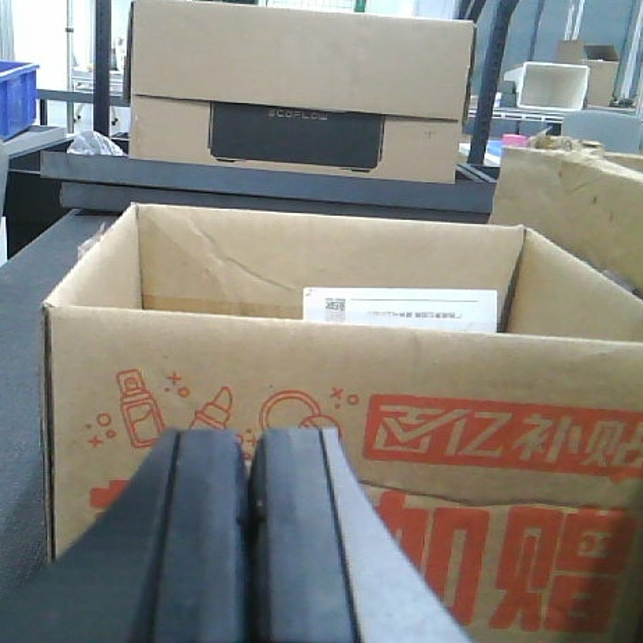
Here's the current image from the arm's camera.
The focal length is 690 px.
The box at (290, 89) is roughly 21.0 centimetres across.
Of the white label at (466, 309) and the box at (290, 89), the one with the larger depth is the box.
In real life, the box at (290, 89) is about 46.5 centimetres long.
